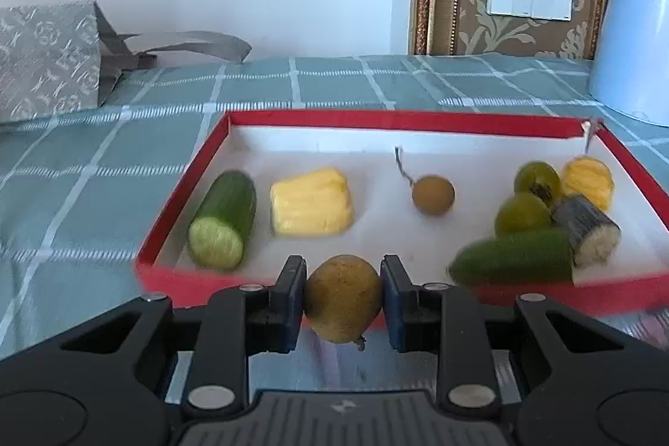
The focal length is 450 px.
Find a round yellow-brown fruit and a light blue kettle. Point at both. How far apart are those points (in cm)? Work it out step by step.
Round yellow-brown fruit: at (342, 297), depth ≈ 12.8 cm
Light blue kettle: at (656, 32), depth ≈ 41.4 cm
Offset in the image plane ≈ 42.0 cm
Depth offset = 41.4 - 12.8 = 28.6 cm
Distance = sqrt(offset in the image plane^2 + depth offset^2) = sqrt(42.0^2 + 28.6^2) = 50.8 cm
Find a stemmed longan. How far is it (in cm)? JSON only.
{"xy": [432, 194], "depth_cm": 27.4}
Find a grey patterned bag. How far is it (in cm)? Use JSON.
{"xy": [9, 56], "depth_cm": 37.6}
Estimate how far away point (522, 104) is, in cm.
46.2
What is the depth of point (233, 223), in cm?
23.0
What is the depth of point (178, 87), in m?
0.484
